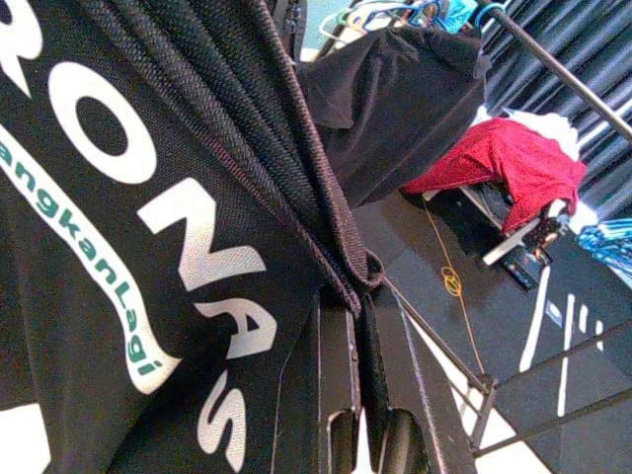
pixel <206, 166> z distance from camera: 3.7 inches
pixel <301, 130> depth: 3.1 inches
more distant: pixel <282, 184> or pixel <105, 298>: Pixel <105, 298>
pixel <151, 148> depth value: 4.2 inches
